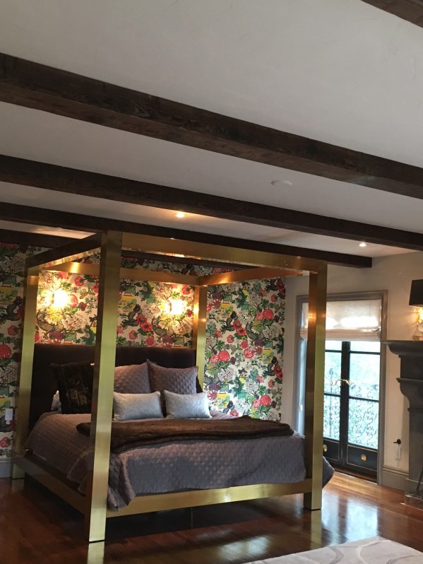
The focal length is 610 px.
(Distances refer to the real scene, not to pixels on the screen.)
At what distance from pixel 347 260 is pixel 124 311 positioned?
2481mm

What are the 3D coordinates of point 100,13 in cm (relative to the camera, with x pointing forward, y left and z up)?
(204, 37, 89)

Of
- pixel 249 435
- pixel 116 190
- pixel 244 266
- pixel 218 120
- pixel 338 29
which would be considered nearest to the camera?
pixel 338 29

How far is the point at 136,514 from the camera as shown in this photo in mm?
4468

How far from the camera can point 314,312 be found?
5.10 metres

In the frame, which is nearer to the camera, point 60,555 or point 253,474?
point 60,555

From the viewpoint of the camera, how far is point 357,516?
484 cm

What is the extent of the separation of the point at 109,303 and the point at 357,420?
3799 mm

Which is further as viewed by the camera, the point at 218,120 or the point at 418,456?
the point at 418,456

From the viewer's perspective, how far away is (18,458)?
555 centimetres

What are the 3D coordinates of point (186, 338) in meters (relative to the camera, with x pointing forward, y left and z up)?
(6.99, 0.28, -0.65)

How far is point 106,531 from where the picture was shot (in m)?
4.26

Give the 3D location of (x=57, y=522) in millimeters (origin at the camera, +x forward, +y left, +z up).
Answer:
(4340, 1104, -1725)

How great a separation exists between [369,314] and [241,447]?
269 centimetres

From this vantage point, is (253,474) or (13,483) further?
(13,483)

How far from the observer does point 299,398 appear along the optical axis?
24.7 feet

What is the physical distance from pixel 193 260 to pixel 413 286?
2339 millimetres

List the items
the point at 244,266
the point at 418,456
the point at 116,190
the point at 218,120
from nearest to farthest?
the point at 218,120 → the point at 116,190 → the point at 418,456 → the point at 244,266

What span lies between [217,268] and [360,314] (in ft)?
5.74

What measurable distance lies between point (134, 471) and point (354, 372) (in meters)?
3.56

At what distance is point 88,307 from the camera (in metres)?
6.41

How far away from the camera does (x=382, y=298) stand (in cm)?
653

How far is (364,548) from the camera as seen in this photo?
13.2 feet
